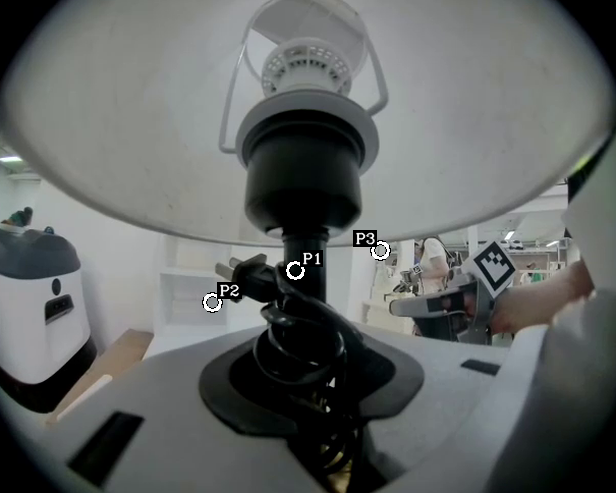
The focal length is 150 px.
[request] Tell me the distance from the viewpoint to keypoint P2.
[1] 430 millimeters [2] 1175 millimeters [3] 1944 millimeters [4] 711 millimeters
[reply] [4] 711 millimeters
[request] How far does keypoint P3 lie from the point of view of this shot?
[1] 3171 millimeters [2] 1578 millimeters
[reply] [2] 1578 millimeters
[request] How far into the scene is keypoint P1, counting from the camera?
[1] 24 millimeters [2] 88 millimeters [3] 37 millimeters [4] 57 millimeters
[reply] [2] 88 millimeters
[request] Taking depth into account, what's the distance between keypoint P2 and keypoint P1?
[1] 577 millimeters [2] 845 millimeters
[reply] [2] 845 millimeters
